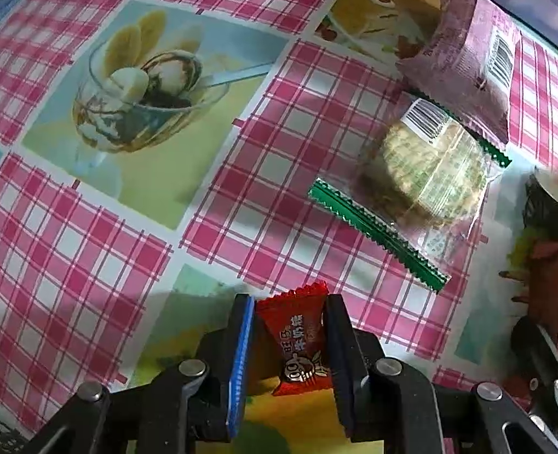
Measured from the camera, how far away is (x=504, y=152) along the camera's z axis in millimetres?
135

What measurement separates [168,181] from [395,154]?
9.5cm

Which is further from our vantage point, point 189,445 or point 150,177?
point 150,177

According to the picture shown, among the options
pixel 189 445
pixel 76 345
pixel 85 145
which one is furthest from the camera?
pixel 85 145

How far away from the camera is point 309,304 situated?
4.51 inches

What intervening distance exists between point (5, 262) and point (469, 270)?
0.225 meters

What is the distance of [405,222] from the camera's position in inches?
4.89

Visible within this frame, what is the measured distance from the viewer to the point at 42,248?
0.131 m

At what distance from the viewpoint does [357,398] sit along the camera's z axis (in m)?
0.070

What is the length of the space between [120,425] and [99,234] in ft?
0.306

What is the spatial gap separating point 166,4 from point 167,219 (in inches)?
5.44

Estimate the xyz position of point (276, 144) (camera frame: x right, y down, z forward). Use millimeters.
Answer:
(-1, -36, 145)

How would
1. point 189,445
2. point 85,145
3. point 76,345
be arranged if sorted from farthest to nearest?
1. point 85,145
2. point 76,345
3. point 189,445

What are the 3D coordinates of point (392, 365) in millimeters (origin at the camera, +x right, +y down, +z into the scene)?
(28, 35, 76)

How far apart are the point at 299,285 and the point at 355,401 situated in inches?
2.59

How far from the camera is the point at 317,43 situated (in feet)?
0.524

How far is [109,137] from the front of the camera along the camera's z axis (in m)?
0.145

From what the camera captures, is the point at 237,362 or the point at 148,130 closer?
the point at 237,362

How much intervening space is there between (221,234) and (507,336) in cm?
14.2

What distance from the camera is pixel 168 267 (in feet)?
0.432

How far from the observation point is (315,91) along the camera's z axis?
0.153 metres

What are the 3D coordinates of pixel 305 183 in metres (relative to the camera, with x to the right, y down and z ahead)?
(0.011, -0.018, 0.142)

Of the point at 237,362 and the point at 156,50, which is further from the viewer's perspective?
the point at 156,50
